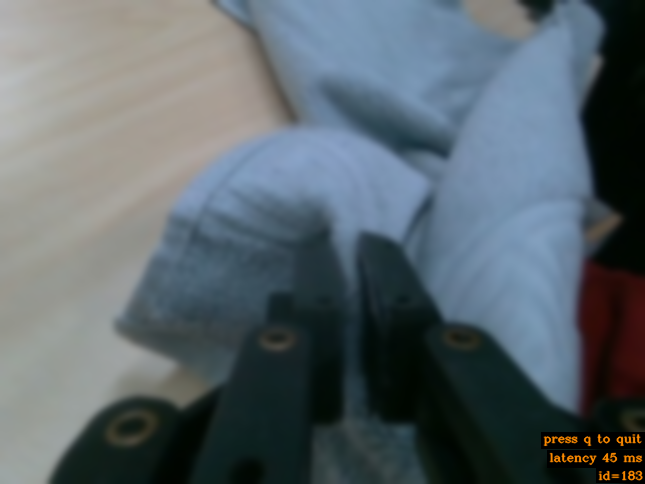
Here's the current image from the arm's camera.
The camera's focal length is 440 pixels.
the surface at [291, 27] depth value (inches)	9.9
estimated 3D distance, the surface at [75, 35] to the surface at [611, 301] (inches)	14.0
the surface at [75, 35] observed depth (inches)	8.7
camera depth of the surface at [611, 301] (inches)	11.5
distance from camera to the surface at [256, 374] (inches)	2.5
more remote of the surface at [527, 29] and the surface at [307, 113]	surface at [527, 29]
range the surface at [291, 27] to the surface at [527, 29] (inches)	13.6
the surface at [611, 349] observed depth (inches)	10.2
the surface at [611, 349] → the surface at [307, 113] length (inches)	8.6
